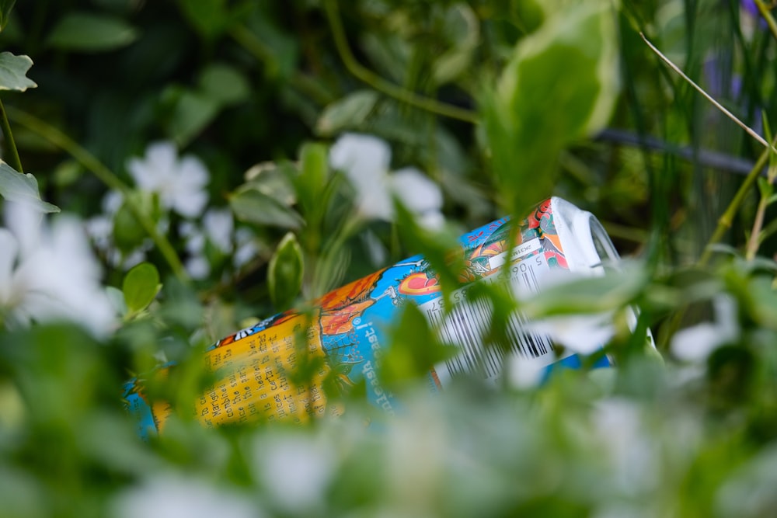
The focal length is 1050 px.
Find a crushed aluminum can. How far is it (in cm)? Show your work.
Location: (368, 321)
Endpoints: (139, 422), (609, 244)
Span in pixels = √((609 − 139)² + (422 − 244)²) = 503 px
Actual span ≈ 14.9 cm
Distance = focal length × actual span / span in pixels = 1050 × 14.9 / 503 = 31.1 cm
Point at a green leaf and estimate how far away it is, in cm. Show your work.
Location: (91, 33)
Endpoints: (49, 35), (137, 32)
Span in pixels = √((137 − 49)² + (35 − 32)²) = 88 px
Actual span ≈ 3.9 cm
Distance = focal length × actual span / span in pixels = 1050 × 3.9 / 88 = 46.5 cm
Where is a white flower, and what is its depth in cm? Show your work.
Location: (384, 182)
Endpoints: (333, 144), (443, 222)
Span in pixels = √((443 − 333)² + (222 − 144)²) = 135 px
Actual span ≈ 4.6 cm
Distance = focal length × actual span / span in pixels = 1050 × 4.6 / 135 = 35.8 cm
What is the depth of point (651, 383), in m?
0.232
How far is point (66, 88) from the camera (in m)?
0.492
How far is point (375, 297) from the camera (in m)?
0.318
